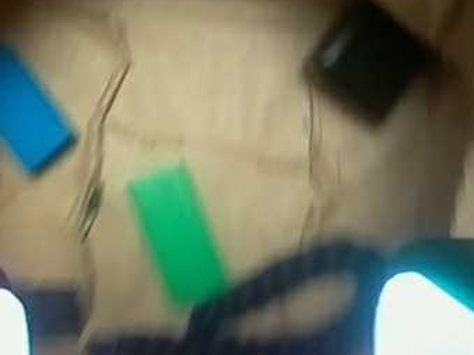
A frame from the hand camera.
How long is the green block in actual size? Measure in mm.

approximately 64 mm

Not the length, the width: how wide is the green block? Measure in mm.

approximately 28 mm

